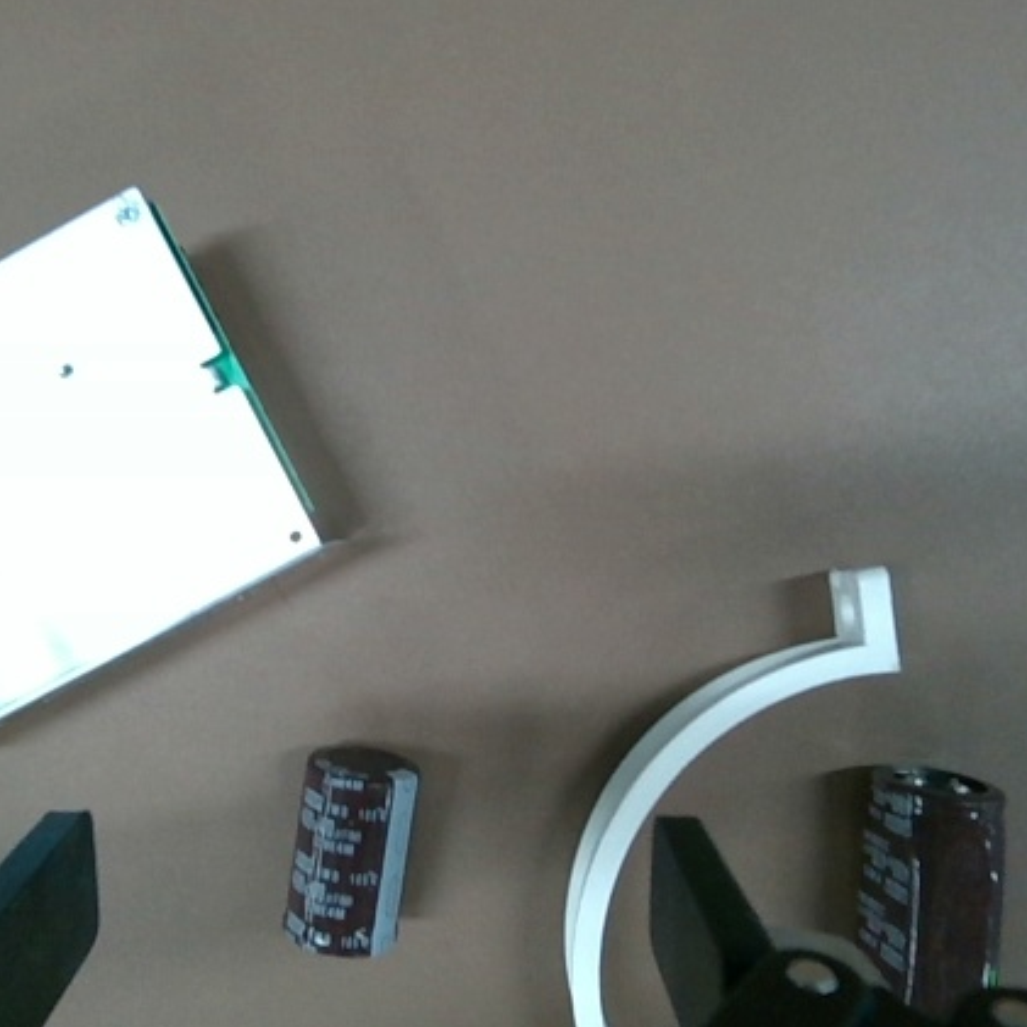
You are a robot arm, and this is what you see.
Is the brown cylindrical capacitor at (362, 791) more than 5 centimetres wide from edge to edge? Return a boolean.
false
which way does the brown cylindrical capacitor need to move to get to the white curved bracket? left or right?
right
